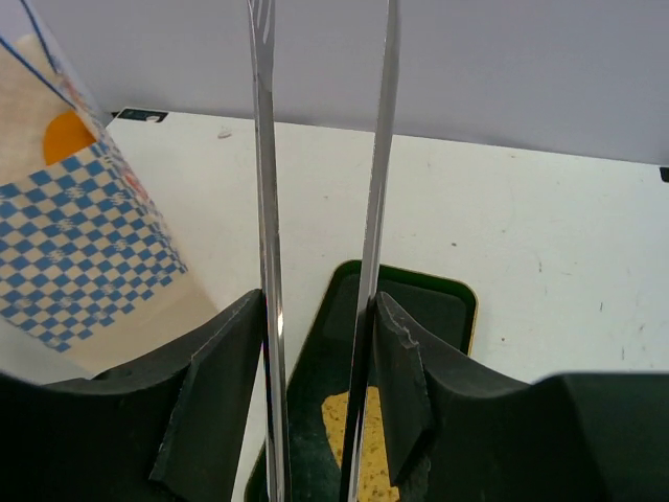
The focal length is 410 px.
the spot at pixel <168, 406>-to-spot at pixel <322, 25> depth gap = 21 in
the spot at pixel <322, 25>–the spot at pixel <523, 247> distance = 17 in
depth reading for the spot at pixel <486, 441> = 2 in
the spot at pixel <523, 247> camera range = 21 in
